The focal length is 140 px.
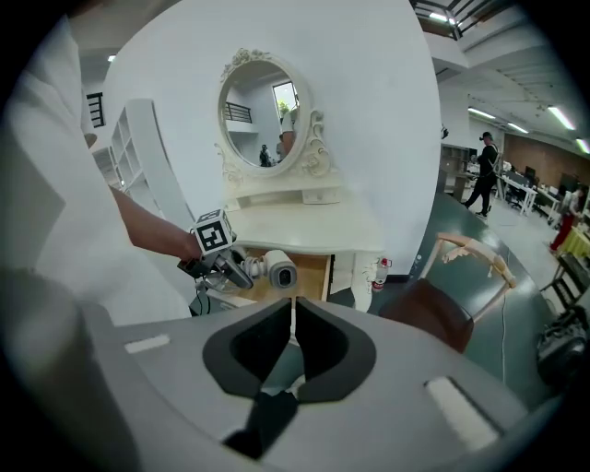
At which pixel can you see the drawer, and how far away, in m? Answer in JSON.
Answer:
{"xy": [315, 275], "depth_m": 0.483}

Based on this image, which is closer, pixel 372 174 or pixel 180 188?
pixel 372 174

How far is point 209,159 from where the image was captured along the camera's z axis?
809 mm

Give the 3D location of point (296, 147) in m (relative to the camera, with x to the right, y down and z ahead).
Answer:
(0.004, -0.423, 0.618)

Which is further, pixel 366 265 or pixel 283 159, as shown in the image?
pixel 283 159

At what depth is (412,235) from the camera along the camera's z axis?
71.2 cm

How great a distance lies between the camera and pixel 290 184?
0.679 m

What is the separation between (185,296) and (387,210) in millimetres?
1849

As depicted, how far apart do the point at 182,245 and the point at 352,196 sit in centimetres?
68.9

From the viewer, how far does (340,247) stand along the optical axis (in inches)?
15.14

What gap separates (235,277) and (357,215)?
1.505ft

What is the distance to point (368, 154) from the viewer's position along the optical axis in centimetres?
56.2

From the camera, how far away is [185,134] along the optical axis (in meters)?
0.736

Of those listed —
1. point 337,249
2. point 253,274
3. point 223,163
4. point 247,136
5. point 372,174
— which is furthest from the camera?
point 223,163

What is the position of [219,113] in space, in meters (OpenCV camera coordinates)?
(-0.439, -0.694, 0.600)

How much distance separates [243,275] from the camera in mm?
308

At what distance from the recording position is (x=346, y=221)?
0.483 meters

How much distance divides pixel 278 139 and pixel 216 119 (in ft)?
1.346

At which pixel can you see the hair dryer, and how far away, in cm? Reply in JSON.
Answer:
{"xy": [274, 269], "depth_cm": 29.5}
